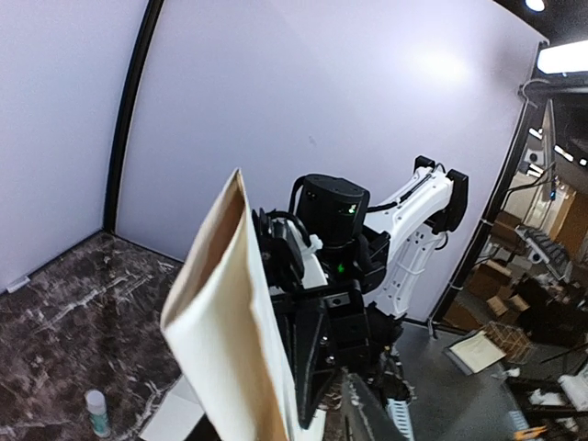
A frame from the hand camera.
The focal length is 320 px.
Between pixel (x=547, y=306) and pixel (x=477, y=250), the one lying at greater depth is pixel (x=547, y=306).
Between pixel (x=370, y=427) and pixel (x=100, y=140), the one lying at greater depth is pixel (x=100, y=140).
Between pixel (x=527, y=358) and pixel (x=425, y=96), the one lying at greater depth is pixel (x=527, y=358).
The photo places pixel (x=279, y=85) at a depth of 701 millimetres.
